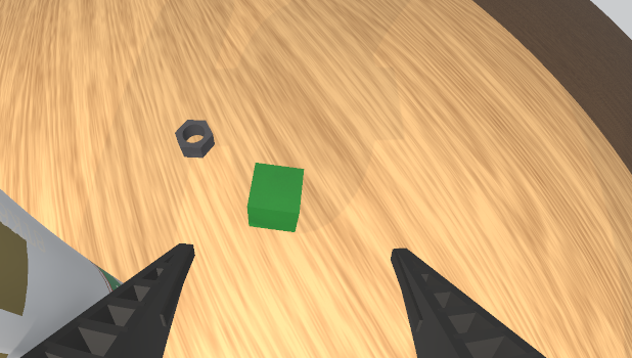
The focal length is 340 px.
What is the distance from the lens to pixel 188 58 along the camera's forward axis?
0.736 feet

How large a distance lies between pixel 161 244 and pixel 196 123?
2.79 inches

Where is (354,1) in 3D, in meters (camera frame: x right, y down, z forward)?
(0.038, -0.164, 0.290)

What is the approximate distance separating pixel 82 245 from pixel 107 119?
0.280 feet

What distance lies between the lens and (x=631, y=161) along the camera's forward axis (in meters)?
1.370

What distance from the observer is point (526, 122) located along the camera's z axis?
0.792 feet

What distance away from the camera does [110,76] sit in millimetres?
208

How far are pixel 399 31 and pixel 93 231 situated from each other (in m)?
0.274

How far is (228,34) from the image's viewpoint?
9.56 inches

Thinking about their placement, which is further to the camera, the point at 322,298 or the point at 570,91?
the point at 570,91

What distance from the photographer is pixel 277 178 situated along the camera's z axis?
0.159 m

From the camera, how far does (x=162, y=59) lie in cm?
22.1

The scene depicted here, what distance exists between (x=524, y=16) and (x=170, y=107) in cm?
255.4

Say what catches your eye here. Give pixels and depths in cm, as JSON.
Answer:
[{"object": "nut", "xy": [192, 131], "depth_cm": 18.8}, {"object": "cube", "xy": [275, 197], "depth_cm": 15.4}]

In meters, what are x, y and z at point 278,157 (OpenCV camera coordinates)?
(-0.021, -0.012, 0.193)

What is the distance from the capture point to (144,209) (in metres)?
0.165

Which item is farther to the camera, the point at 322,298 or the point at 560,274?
the point at 560,274

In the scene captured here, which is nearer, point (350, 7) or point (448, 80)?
point (448, 80)
